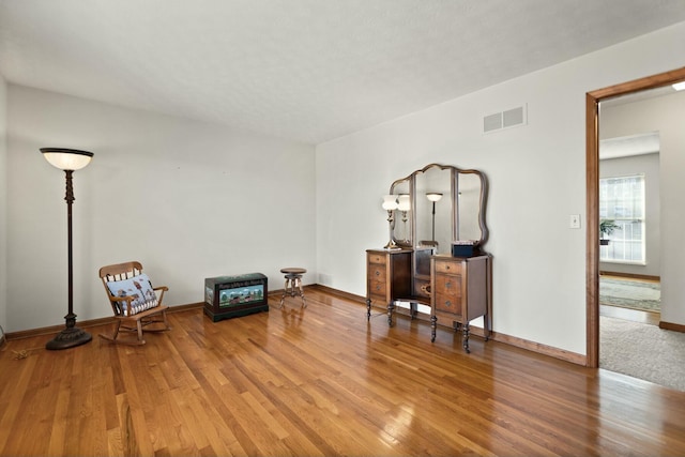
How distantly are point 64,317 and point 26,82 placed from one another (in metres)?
2.54

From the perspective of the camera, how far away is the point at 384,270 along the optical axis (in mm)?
3912

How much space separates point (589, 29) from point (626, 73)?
1.73 feet

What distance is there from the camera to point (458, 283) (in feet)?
10.2

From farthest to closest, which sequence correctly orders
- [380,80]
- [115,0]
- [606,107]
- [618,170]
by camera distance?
[618,170] > [606,107] > [380,80] > [115,0]

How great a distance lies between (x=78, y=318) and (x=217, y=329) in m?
1.66

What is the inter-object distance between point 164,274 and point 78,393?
2.18 m

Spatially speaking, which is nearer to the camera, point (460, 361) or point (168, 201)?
point (460, 361)

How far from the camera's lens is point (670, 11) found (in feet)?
7.05

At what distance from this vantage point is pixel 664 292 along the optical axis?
3.69 metres

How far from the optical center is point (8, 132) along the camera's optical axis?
11.0 feet

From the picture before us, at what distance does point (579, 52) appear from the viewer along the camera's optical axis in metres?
2.69

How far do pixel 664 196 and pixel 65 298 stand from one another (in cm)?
716

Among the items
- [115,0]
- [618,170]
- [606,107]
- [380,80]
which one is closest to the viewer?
[115,0]

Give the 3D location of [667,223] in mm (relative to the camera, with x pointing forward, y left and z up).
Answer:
(3689, -3805, 63)

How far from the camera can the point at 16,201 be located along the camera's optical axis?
341 centimetres

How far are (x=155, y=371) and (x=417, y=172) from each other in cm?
348

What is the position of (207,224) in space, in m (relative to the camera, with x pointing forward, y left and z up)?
(4.72, 2.03, 0.06)

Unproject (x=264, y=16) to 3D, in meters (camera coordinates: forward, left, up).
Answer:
(2.23, 0.55, 1.50)

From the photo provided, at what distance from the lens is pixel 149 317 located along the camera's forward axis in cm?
409

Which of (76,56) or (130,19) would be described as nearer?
(130,19)

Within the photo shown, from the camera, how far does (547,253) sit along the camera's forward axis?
2.98 m

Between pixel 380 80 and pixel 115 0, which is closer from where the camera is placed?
pixel 115 0
